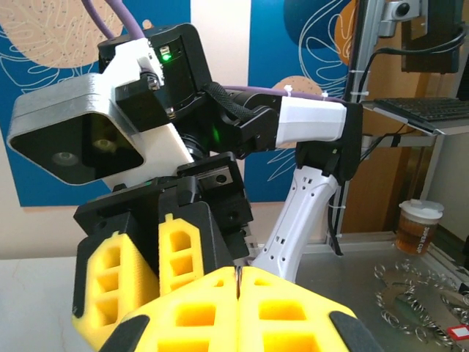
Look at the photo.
What's the distance from my viewpoint to the keyboard (meters)? ~0.607 metres
Along the viewing direction, how far away is the paper coffee cup (meters)? ~0.728 metres
how far is the paper coffee cup at (419,228) from the keyboard at (432,109) in real life
Report lengths in meters. ~0.304 metres
